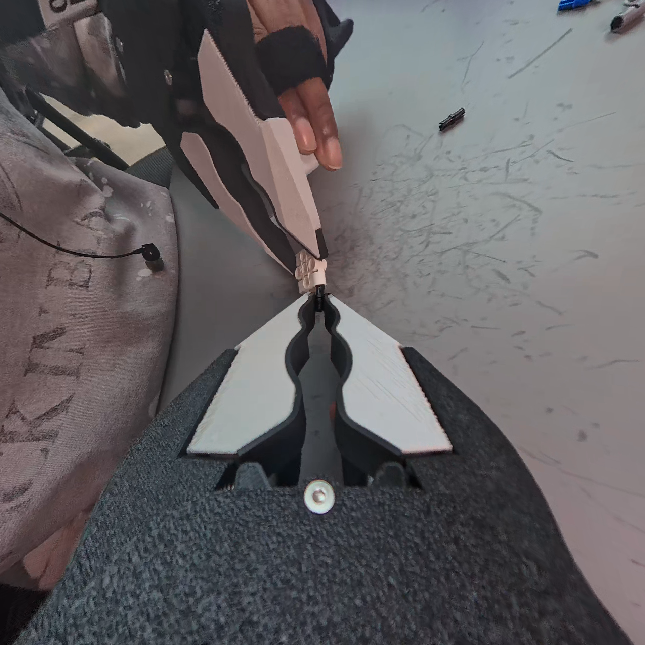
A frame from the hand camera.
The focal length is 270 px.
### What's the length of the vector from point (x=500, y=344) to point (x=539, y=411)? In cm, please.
3.3cm.

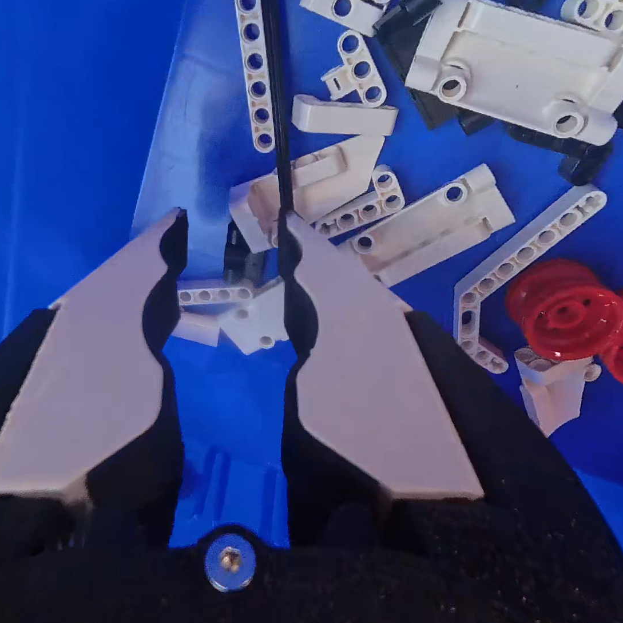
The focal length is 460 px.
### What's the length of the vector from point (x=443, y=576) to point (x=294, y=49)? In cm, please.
13.7cm.

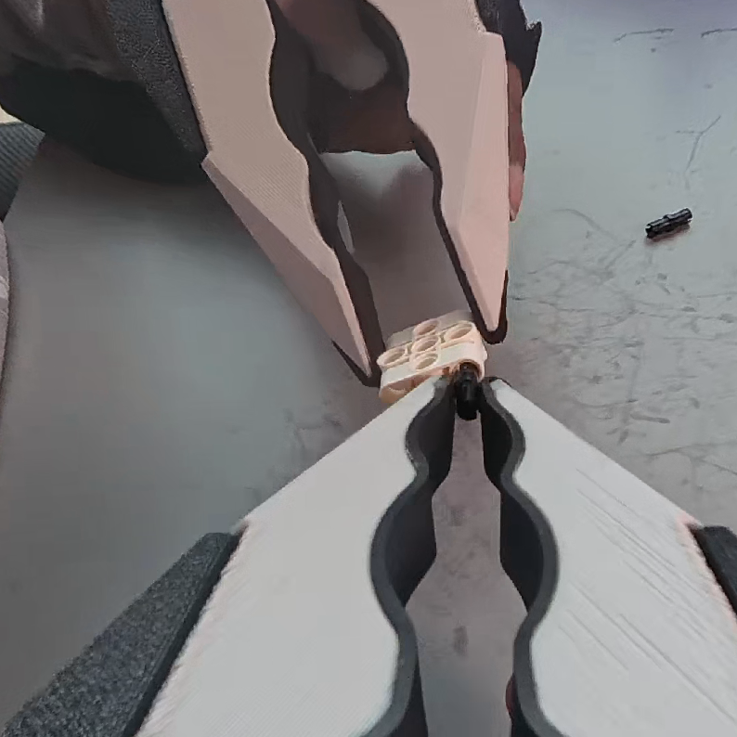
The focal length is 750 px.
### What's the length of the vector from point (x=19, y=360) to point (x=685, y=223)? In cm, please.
23.5cm.

